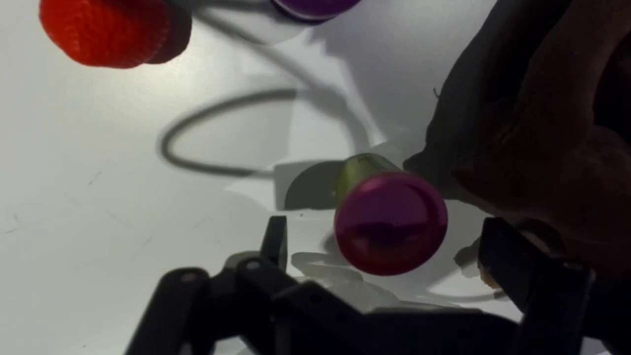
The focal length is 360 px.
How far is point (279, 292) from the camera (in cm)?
9.5
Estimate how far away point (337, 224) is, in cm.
16.4
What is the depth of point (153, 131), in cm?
19.3
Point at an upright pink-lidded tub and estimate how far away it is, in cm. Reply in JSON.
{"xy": [392, 227], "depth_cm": 16.5}
